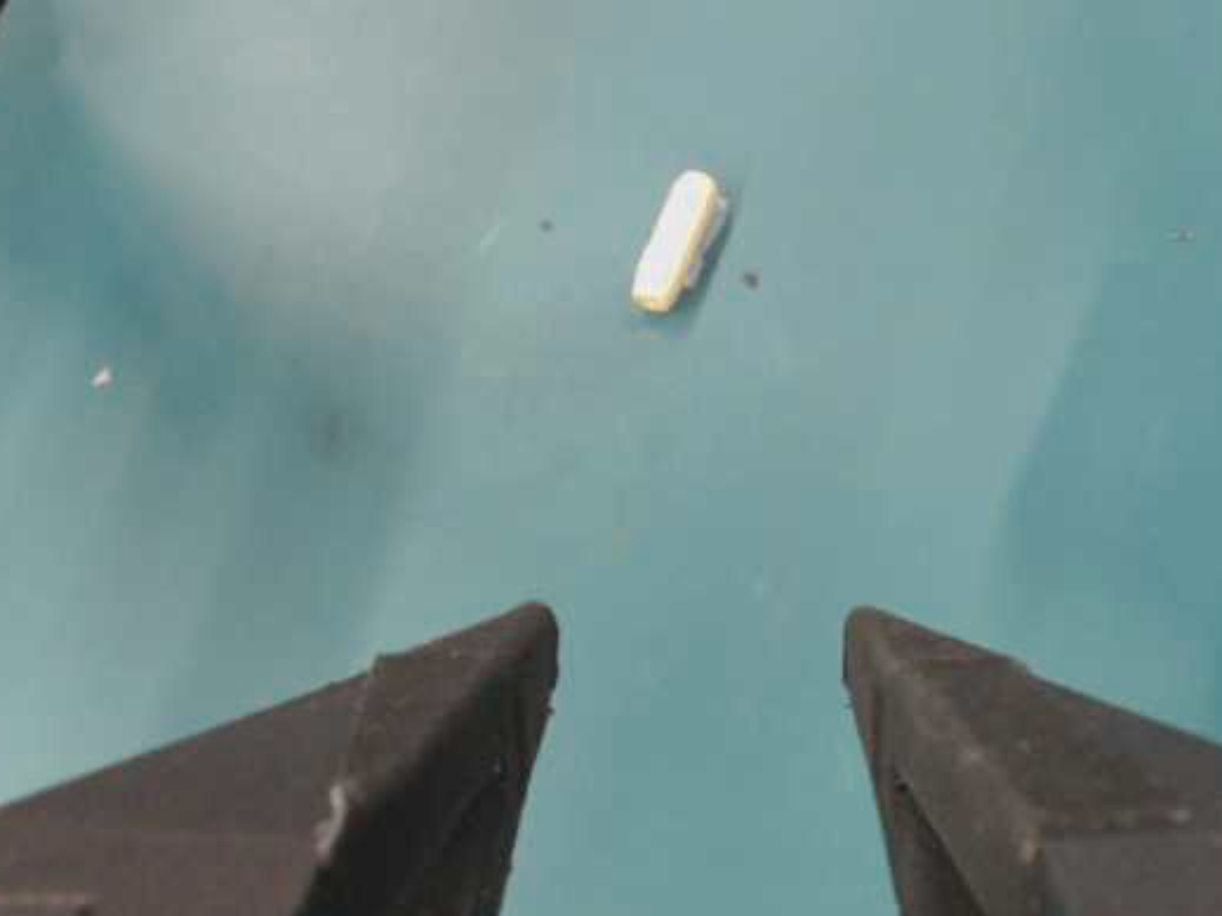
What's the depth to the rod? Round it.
It's about 0.26m away.

